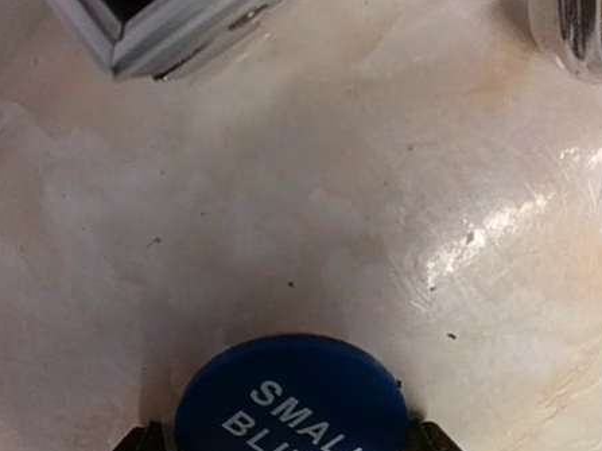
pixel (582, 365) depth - 9 centimetres
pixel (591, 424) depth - 10 centimetres
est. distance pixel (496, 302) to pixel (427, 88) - 4 centimetres
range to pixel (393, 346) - 9 centimetres
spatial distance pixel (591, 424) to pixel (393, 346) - 7 centimetres
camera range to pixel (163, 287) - 8 centimetres
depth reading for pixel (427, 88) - 8 centimetres
